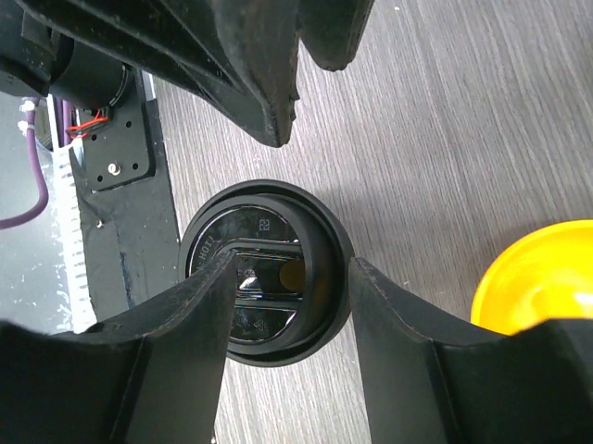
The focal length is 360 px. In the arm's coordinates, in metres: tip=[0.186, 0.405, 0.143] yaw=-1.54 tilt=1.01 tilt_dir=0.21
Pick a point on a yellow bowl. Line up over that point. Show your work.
Yellow bowl: at (540, 281)
Going straight down, the gripper lands at: (292, 265)
Gap right in the picture ~ 0.124 m
Gap up in the picture ~ -0.010 m
Picture right, in the arm's axes = (cos(yaw), sin(yaw)) = (cos(-1.54), sin(-1.54)) = (0.031, -1.000)
Picture up, in the arm's axes = (-sin(yaw), cos(yaw)) = (1.000, 0.031)
Move = gap right * picture right + gap up * picture up = 0.124 * (0.031, -1.000) + (-0.010) * (1.000, 0.031) = (-0.006, -0.124) m
Target = tip + move = (0.186, 0.405) + (-0.006, -0.124) = (0.180, 0.281) m
Length of the move = sqrt((-0.006)**2 + (-0.124)**2) = 0.124 m
Already lined up (within 0.02 m)? 0.124 >= 0.02, so no
